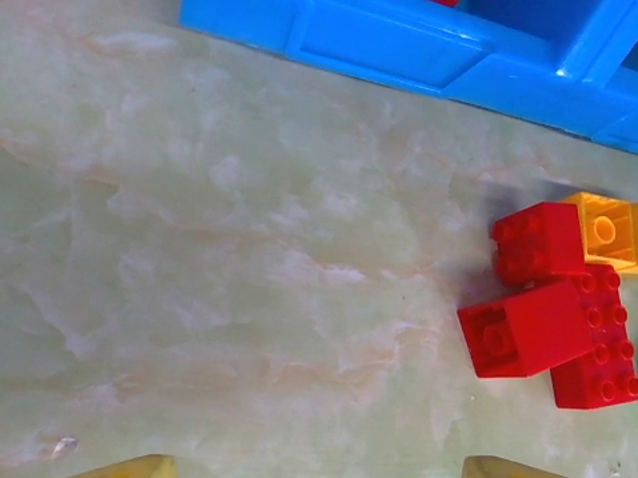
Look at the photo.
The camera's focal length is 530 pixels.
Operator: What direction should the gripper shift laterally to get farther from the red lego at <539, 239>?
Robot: Left
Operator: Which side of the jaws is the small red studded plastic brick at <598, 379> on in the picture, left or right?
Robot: Right
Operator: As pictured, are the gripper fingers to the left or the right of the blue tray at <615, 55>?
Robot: Left
